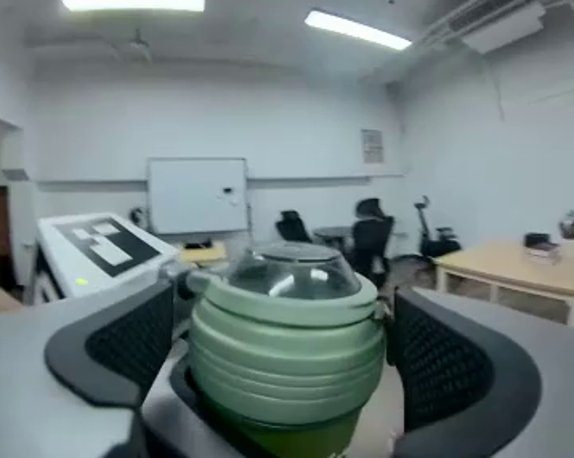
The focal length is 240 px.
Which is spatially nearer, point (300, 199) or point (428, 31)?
point (428, 31)

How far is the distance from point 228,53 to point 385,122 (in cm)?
282.7

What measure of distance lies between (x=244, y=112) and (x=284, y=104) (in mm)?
613

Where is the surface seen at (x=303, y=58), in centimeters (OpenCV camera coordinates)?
(27.0, -246.8, 295.1)

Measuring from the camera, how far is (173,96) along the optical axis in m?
2.62

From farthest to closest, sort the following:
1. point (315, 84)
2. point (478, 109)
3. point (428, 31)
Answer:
point (315, 84) > point (478, 109) > point (428, 31)

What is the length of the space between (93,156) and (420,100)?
4924 mm

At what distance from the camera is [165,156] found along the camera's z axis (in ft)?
8.98

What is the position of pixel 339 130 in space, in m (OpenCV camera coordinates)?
(0.824, -1.499, 3.473)

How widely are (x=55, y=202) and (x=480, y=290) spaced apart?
5.40 metres

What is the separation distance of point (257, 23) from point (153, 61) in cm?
149.9

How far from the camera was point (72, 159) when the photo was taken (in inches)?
92.05

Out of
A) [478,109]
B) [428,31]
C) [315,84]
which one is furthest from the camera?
[315,84]

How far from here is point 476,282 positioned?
2820 millimetres

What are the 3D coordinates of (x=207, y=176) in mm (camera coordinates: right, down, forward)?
(-978, -617, 2822)

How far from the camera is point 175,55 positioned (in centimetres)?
245.4

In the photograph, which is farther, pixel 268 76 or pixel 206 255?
pixel 268 76

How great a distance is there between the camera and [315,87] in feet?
10.65

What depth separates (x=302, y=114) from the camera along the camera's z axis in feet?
10.63

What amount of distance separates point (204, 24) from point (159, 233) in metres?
2.61

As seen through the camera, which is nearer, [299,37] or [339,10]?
[339,10]

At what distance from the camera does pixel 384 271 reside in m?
2.34

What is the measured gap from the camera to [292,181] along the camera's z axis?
3.38m
